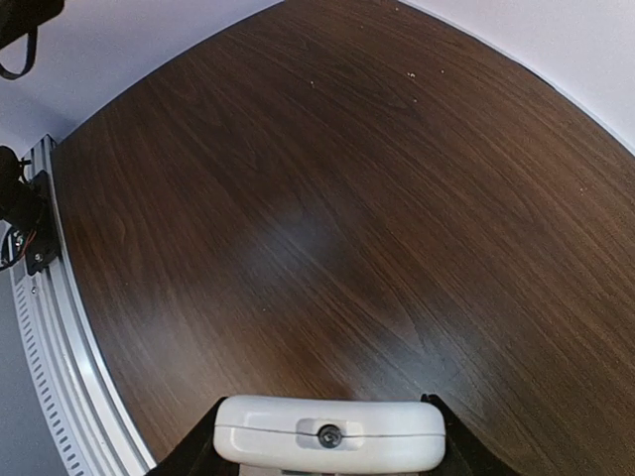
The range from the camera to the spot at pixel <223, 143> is 40.6cm.
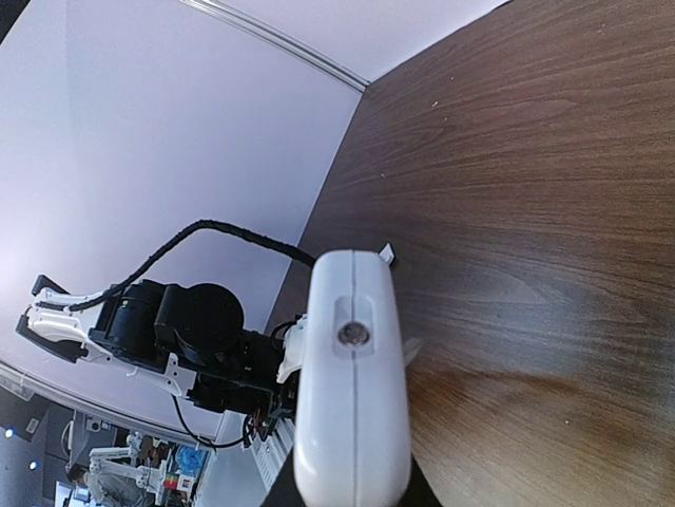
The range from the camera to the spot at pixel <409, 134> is 53.3cm.
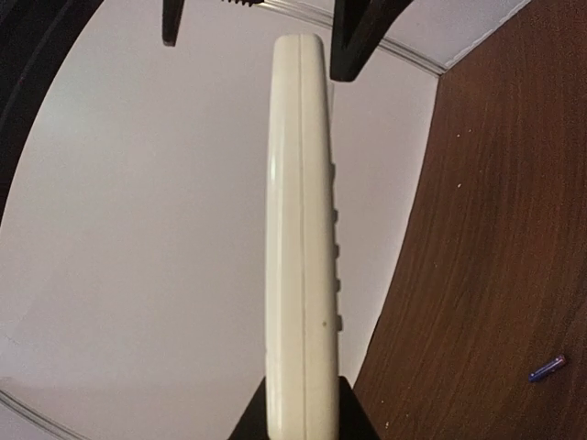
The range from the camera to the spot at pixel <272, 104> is 8.0cm.
